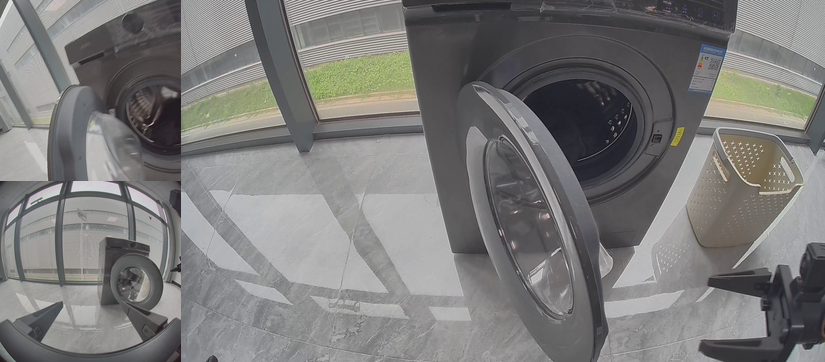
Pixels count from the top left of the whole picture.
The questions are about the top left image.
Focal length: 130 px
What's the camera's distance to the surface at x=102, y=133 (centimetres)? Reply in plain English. The camera is separated from the surface at x=102, y=133 by 32.5 centimetres.
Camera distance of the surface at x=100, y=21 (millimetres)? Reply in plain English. From the viewpoint of this photo, the surface at x=100, y=21 is 1115 millimetres away.
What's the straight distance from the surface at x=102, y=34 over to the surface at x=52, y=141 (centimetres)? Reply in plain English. The 3D distance between the surface at x=102, y=34 and the surface at x=52, y=141 comes to 38.9 centimetres.
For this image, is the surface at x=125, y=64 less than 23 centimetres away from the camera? no
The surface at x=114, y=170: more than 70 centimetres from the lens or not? no
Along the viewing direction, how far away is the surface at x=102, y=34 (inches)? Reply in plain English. Relative to the camera, the surface at x=102, y=34 sits at a depth of 18.1 inches.
